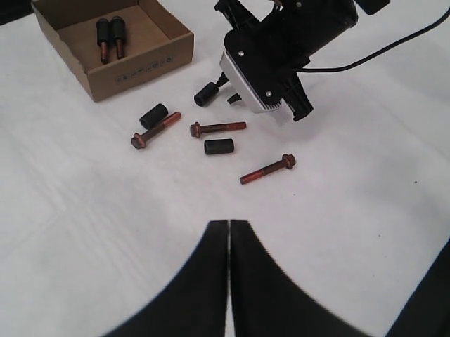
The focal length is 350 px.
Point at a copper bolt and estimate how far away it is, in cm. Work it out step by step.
Location: (288, 161)
Endpoints: (246, 183), (295, 157)
Span in pixels = √((295 − 246)² + (183 − 157)²) = 55 px
True span ≈ 6.7 cm
Distance from the camera = focal length × true span ÷ span in pixels = 350 × 6.7 ÷ 55 = 42.6 cm
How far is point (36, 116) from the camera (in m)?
0.42
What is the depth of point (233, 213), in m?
0.39
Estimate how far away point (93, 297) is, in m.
0.32
